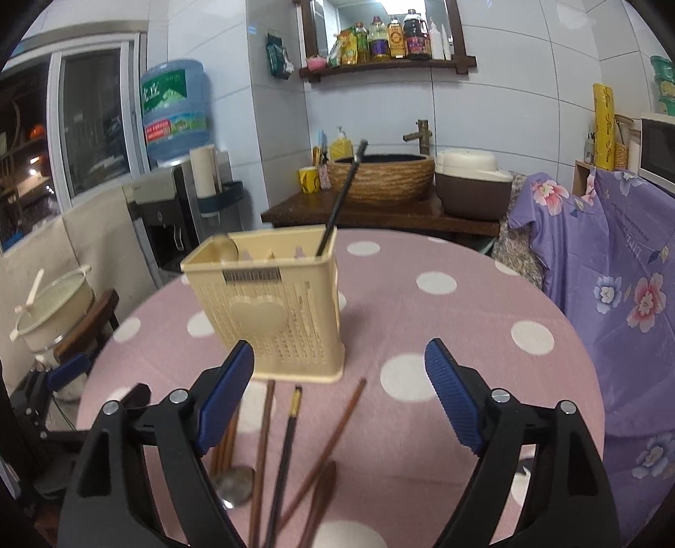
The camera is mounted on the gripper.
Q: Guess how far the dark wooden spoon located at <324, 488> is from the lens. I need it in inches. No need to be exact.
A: 6 in
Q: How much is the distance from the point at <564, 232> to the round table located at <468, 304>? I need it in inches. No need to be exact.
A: 19 in
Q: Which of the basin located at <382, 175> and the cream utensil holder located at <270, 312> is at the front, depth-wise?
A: the cream utensil holder
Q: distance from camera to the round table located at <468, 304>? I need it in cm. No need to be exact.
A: 37 cm
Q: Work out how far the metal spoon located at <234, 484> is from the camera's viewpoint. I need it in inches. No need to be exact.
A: 6 in
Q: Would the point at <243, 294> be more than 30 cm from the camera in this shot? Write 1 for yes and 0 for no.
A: 0
